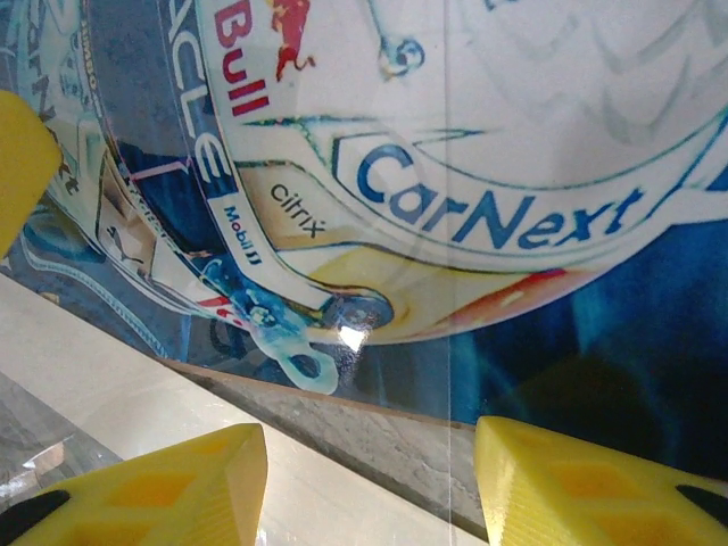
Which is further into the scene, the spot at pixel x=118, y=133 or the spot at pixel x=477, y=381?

The spot at pixel x=118, y=133.

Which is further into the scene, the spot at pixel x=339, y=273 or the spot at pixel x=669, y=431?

The spot at pixel x=339, y=273.

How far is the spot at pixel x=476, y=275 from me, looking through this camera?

~87 mm.

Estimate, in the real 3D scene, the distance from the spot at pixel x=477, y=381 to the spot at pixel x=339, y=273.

~38 mm.

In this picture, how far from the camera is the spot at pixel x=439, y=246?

~89 mm.

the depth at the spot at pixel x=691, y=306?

~71 mm.

